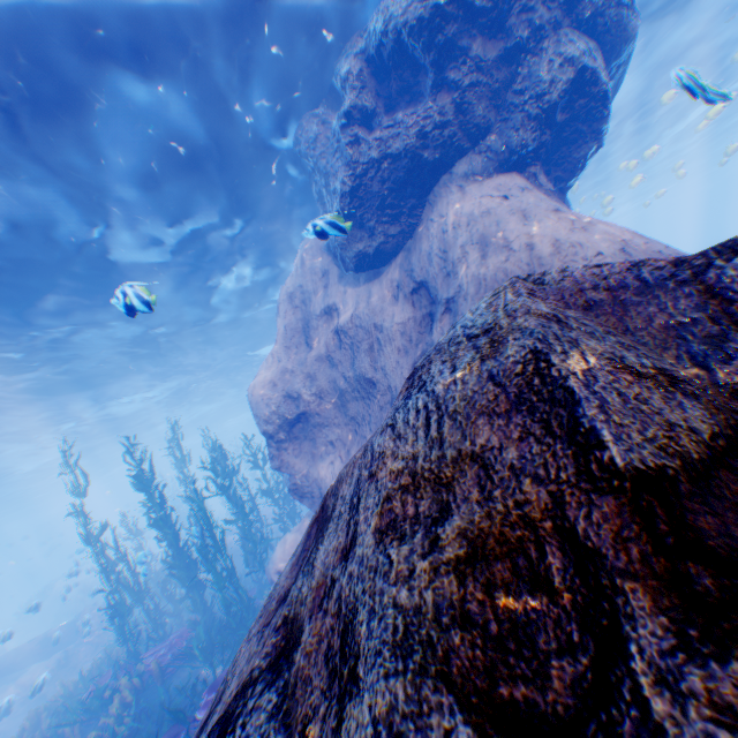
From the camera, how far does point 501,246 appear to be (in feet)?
20.3

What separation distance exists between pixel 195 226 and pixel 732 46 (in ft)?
85.7

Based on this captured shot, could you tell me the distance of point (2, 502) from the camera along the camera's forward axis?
37.6 meters

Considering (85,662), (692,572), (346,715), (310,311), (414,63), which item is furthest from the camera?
(85,662)

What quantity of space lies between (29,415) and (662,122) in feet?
134

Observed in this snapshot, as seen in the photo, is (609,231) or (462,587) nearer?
(462,587)

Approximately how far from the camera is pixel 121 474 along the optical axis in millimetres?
61531

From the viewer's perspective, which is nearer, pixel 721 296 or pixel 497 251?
pixel 721 296

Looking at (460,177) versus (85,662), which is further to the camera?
(85,662)

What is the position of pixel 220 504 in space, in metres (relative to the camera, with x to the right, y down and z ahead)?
(-20.25, 18.52, 50.44)

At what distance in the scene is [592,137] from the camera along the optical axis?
7.34 m

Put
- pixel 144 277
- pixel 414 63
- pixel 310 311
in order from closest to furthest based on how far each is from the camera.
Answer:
pixel 414 63 < pixel 310 311 < pixel 144 277

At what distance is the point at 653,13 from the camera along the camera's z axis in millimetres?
12422

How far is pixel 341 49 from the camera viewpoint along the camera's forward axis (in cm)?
835

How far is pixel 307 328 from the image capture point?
1046 centimetres

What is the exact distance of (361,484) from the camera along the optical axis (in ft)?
6.04

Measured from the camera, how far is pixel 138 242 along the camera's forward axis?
1119 cm

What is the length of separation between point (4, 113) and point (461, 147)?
8.30m

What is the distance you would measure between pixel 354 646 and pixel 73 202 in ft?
37.6

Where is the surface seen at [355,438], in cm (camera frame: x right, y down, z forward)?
(-32, 171, 904)

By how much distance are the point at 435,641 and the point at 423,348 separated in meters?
6.64

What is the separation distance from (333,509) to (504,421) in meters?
1.17

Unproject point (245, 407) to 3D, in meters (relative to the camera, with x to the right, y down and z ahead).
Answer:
(-18.67, 5.82, 55.56)
